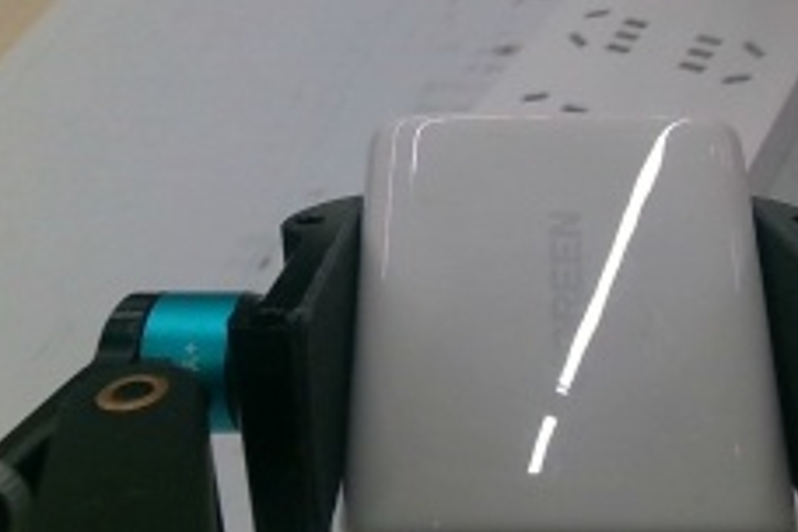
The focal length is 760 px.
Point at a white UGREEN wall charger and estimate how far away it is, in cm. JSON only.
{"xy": [561, 414], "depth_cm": 8.8}
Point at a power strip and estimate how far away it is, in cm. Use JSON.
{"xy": [698, 26], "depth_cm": 24.3}
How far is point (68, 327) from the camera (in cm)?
26.6
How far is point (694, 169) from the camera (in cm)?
9.8
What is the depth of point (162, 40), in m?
0.36
